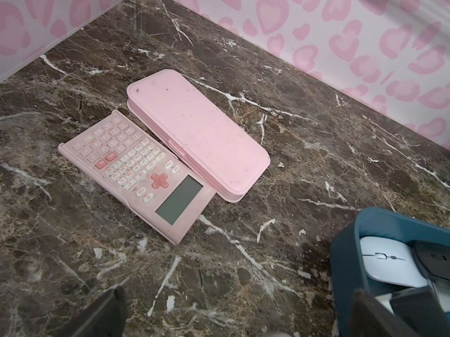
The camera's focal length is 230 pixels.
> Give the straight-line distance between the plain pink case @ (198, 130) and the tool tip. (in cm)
23.7 cm.
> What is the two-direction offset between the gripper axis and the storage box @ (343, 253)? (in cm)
Right 12.5 cm, down 11.8 cm.
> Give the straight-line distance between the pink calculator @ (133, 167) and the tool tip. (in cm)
21.1 cm.
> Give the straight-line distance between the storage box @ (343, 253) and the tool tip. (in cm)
22.2 cm.
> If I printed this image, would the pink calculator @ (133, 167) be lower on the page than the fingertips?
No.
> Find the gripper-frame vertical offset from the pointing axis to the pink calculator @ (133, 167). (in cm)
Down 3.0 cm.
